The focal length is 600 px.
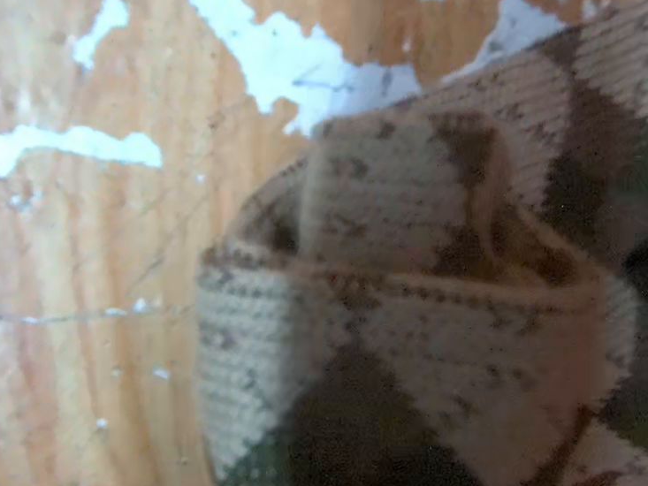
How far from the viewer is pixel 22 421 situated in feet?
0.320

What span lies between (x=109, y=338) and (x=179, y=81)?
0.129 feet

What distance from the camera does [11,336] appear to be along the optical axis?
0.094 metres

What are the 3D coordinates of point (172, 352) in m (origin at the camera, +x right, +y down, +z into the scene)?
(-0.024, 0.017, 0.100)

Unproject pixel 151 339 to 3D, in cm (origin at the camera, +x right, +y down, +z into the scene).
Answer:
(-2.7, 1.4, 9.8)

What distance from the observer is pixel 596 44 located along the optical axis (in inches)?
3.84

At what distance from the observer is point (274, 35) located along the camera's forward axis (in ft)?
0.296

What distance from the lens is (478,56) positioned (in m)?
0.098

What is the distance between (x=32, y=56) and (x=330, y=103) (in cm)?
4.3

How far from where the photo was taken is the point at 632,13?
9.7 centimetres

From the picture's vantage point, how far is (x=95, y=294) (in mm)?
95

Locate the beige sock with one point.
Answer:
[358,353]

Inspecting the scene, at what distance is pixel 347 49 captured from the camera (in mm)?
93
